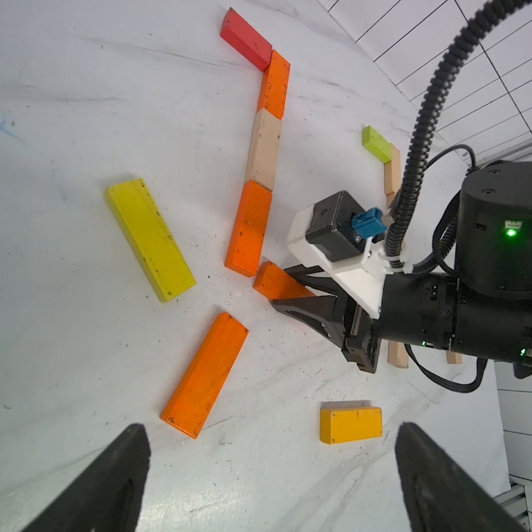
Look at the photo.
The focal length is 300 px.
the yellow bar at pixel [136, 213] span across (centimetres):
2.9
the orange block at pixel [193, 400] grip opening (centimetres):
3.1
